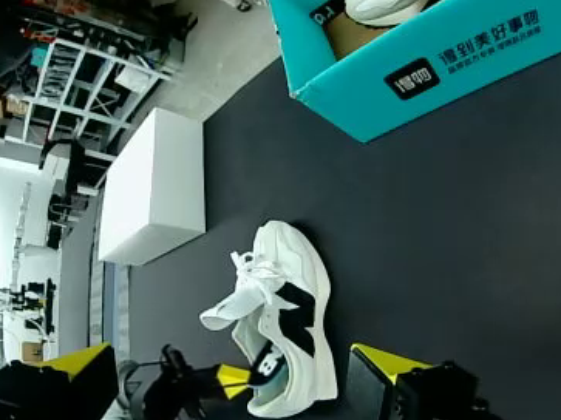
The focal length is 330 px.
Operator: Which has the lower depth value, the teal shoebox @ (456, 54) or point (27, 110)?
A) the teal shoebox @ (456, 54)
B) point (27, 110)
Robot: A
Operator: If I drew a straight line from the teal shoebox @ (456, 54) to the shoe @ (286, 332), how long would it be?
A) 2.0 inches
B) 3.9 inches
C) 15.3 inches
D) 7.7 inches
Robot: C
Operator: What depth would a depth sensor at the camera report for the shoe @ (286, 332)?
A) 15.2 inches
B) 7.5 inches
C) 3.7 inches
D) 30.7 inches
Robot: A
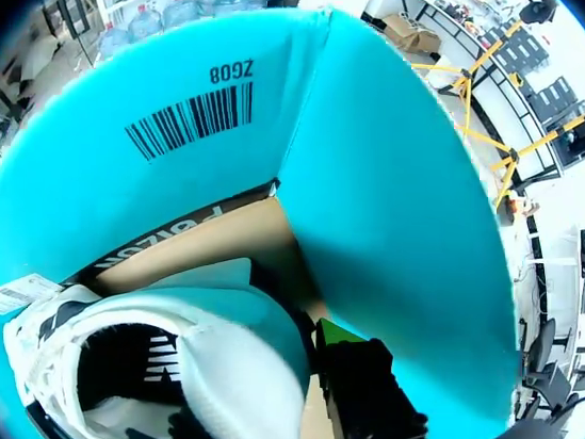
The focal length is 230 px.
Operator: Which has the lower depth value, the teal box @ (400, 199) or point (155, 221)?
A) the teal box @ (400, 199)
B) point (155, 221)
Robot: A
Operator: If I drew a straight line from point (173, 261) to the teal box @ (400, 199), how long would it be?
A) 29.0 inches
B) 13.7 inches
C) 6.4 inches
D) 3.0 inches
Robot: C
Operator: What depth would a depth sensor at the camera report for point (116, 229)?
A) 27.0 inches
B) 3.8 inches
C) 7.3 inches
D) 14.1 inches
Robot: B
